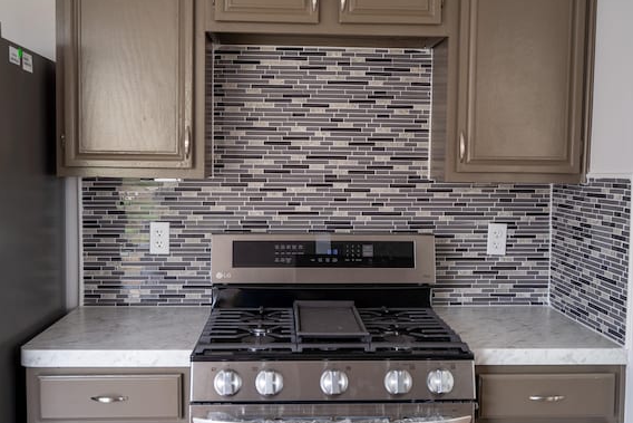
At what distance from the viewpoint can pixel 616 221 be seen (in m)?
1.90

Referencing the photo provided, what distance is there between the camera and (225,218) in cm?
232

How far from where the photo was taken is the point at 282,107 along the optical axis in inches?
90.7

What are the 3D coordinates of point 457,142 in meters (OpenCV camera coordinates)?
(0.48, -0.23, 2.04)

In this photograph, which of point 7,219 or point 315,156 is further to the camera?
point 315,156

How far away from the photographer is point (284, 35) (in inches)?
81.4

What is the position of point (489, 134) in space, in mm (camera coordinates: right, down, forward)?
(584, -259, 2034)

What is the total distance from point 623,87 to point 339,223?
42.3 inches

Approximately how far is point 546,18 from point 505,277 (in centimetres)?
98

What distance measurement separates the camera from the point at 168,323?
6.85ft

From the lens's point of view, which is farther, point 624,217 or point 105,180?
point 105,180

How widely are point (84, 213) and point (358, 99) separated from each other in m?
1.13

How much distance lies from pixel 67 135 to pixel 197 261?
0.67 meters

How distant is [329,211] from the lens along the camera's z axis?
234cm

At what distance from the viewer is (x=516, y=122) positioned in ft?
6.68

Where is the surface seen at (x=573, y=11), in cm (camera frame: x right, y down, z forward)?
(85, -66, 201)

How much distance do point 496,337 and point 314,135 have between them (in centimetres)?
99

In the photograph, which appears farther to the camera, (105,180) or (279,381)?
(105,180)

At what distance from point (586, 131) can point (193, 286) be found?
1530 mm

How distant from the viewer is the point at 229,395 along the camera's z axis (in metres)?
1.69

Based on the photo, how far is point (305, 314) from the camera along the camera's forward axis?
2.06 metres
